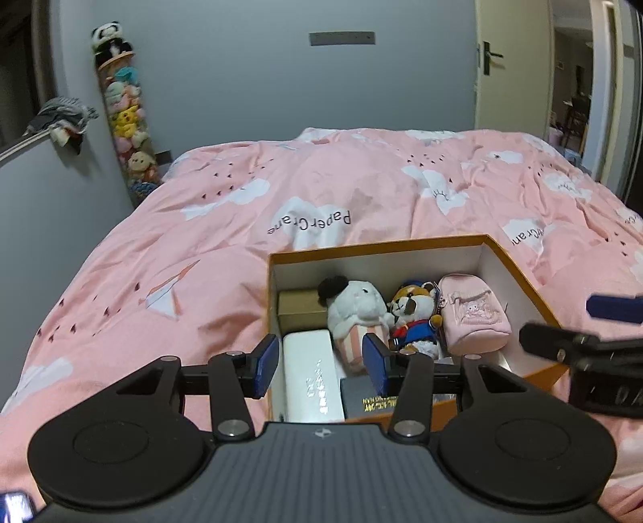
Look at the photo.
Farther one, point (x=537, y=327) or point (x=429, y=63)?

Point (x=429, y=63)

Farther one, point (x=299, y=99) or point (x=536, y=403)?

Point (x=299, y=99)

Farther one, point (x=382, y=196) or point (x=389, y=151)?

Point (x=389, y=151)

